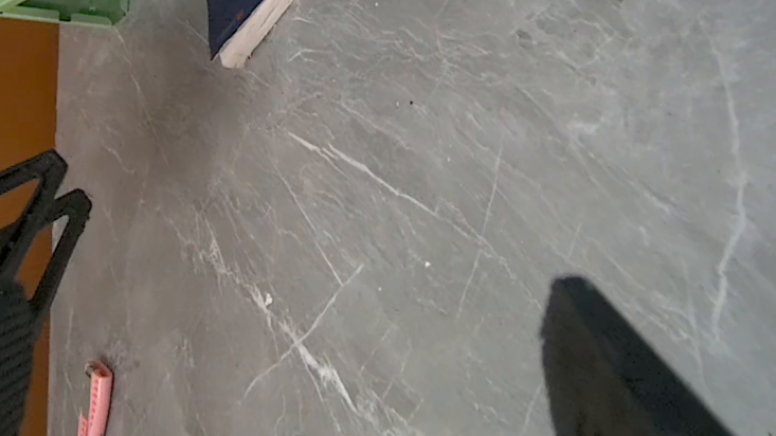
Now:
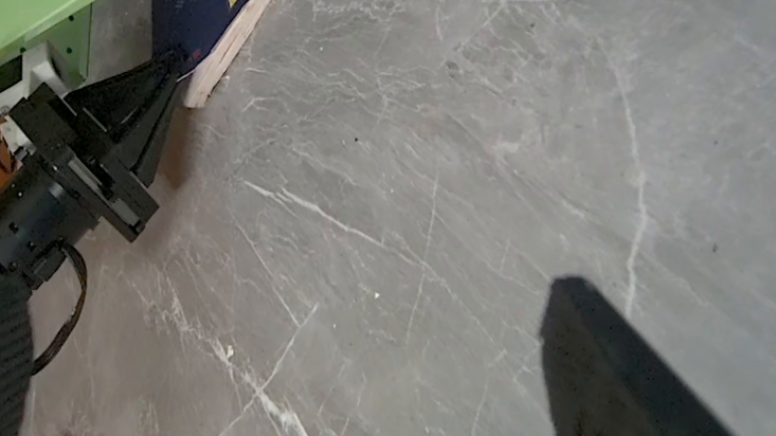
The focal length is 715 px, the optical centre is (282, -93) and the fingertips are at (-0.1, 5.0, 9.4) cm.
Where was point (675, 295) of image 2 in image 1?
[773, 308]
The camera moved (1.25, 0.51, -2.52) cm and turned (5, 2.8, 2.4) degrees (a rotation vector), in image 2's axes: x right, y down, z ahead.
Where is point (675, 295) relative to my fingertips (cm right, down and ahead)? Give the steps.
Same point in image 1: (773, 308)
Lens distortion: small
Corrected for the turn = (773, 308) rotated by (-5, -2.8, -2.4) degrees = (765, 358)
Parallax in x = 765 - 675 = 90 px
Pixels from centre = 765 - 282 = 483 px
Depth = (focal length * move right - pixels from centre * move ahead) / parallax = (715 * 1.25 - 483 * (-2.52)) / 90 = (893.75 - (-1217.16)) / 90 = 2110.91 / 90 = 23.5 cm
Right of the camera: about 13.0 cm
Down from the camera: about 12.0 cm
From the fingertips = (right, down, depth) - fingertips = (13.0, 12.0, 23.5) - (-0.1, 5.0, 9.4) = (13.1, 7.0, 14.1) cm
Between the fingers? no
